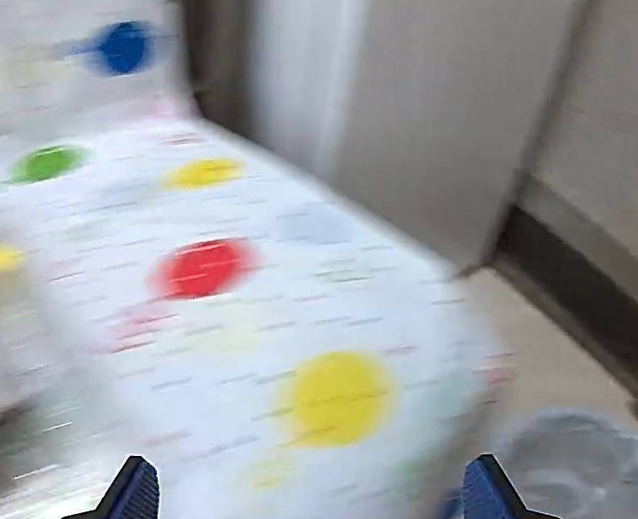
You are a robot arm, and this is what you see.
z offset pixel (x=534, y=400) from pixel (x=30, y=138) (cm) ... 47
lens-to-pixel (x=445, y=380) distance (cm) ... 23
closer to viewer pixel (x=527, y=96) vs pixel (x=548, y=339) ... pixel (x=527, y=96)
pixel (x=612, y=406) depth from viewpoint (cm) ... 85
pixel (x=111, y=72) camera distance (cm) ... 38
